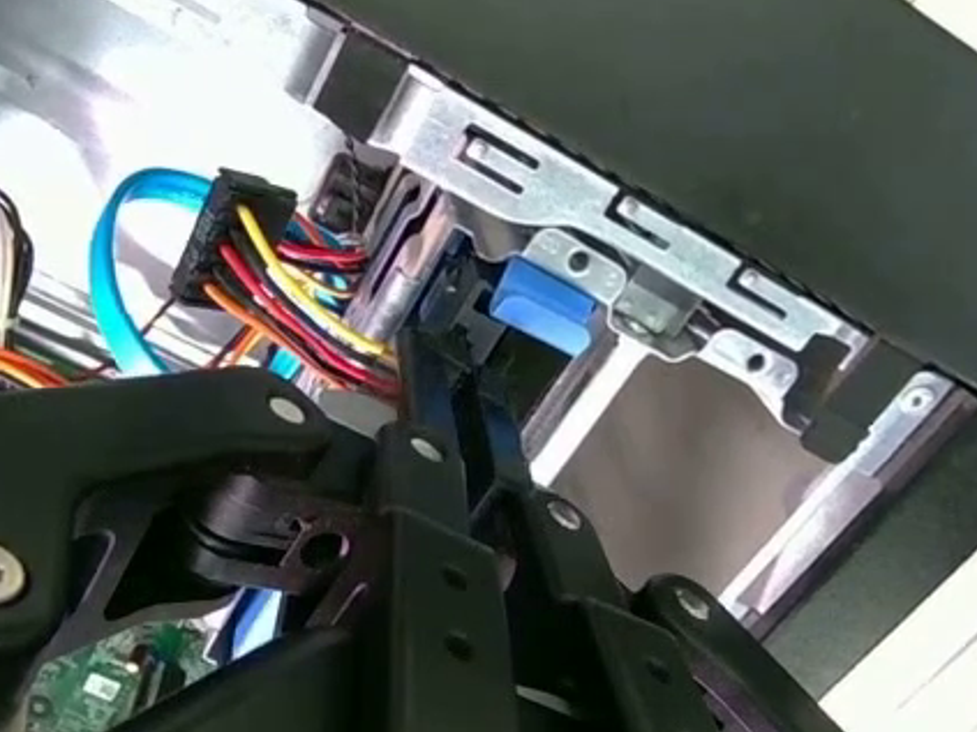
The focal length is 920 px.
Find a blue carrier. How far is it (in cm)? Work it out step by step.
Location: (530, 312)
Edges: (497, 284), (590, 330)
Span in the image = sqrt((590 - 497)^2 + (330 - 284)^2) = 104 px
Real span ≈ 1.7 cm
Depth = focal length * real span / span in the image = 920 * 1.7 / 104 = 15.0 cm
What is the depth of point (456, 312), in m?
0.16
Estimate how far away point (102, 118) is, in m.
0.29
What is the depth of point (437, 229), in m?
0.16
